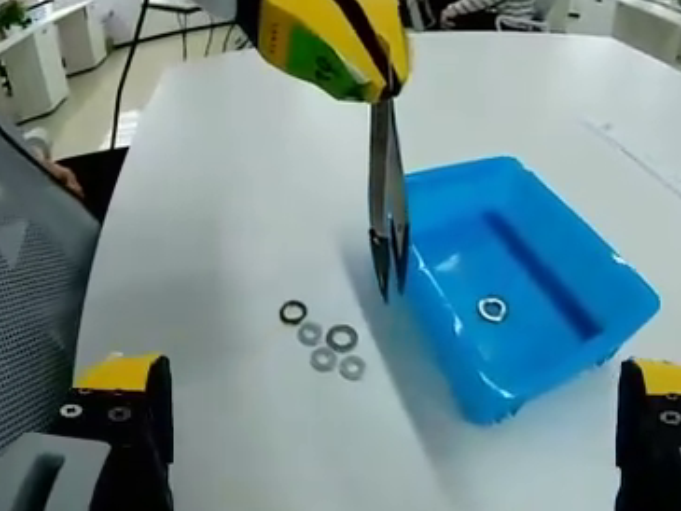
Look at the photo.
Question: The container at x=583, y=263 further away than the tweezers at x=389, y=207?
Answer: yes

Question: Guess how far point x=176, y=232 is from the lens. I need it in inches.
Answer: 12.3 inches

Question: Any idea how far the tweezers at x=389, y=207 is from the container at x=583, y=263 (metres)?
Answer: 0.162 metres

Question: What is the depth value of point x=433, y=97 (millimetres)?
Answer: 481 millimetres

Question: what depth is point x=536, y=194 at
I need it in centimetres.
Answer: 25.5 centimetres

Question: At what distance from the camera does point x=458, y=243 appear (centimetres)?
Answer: 28.5 centimetres

